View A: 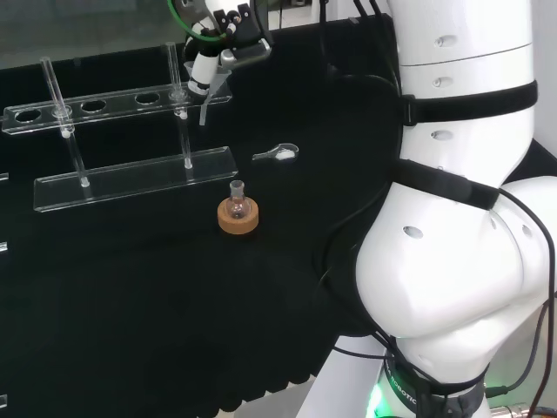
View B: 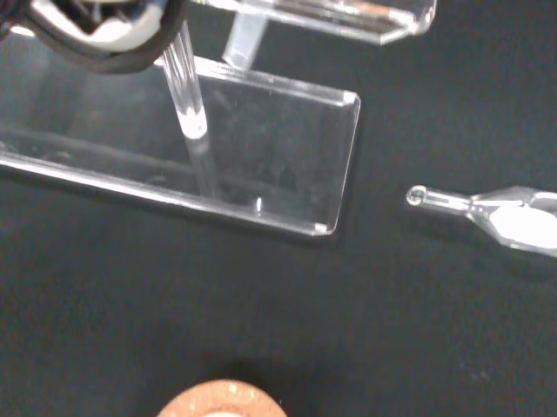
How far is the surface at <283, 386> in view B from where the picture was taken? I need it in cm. 29.6
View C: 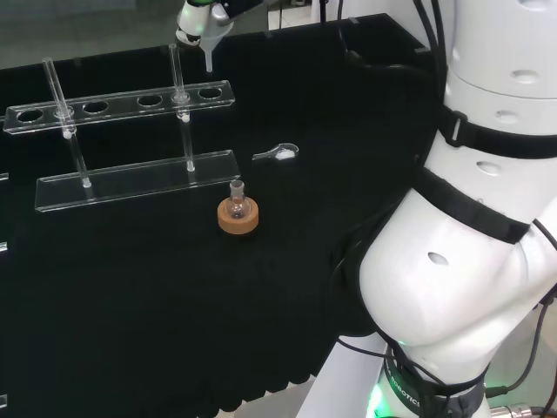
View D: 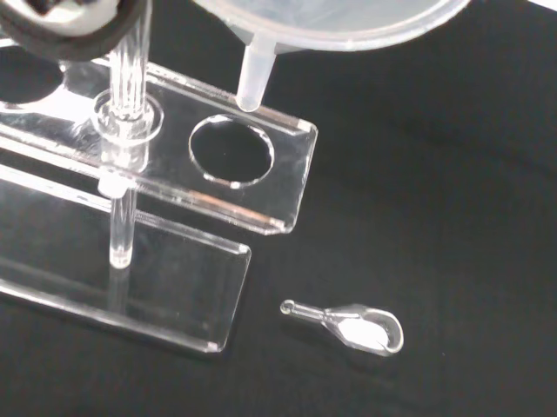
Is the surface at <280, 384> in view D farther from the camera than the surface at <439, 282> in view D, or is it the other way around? surface at <439, 282> in view D
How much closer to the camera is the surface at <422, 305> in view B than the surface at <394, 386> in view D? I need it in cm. 12.6
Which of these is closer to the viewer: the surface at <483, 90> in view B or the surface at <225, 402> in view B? surface at <225, 402> in view B
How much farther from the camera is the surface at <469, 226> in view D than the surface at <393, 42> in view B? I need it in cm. 18.5
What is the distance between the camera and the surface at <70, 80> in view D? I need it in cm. 27.8
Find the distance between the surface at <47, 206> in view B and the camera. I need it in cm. 31.9
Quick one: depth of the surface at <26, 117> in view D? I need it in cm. 26.1
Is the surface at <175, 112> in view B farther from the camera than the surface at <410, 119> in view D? Nope
